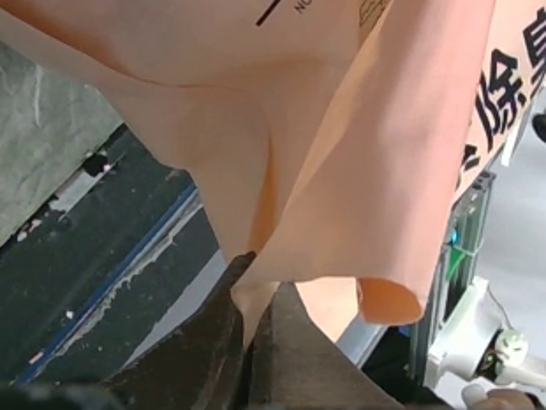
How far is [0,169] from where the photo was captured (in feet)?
0.77

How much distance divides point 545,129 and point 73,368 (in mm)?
224

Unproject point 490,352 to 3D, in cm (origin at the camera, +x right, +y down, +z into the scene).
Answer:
(32.7, 22.2, 103.0)

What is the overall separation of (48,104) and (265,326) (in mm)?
165

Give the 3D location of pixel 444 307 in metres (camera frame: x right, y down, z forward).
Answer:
(0.249, 0.147, 0.995)

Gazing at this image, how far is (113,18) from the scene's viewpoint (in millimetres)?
139

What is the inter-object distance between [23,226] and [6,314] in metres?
0.04

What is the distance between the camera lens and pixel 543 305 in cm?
160.0

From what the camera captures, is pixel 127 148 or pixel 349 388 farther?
pixel 127 148

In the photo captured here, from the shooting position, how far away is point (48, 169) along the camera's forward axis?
0.830 ft

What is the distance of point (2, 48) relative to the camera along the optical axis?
214 mm

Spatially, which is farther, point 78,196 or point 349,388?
point 78,196

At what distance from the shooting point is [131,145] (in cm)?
28.3

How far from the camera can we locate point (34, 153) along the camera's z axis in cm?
24.4

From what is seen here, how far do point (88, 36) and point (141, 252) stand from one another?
0.19m

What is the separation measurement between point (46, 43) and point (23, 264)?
5.49 inches

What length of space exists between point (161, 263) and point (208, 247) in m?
0.04

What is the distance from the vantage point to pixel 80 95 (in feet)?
0.82

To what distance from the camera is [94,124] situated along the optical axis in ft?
0.86

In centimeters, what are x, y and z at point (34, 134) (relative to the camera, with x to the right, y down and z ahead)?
(-8.3, -2.4, 24.0)
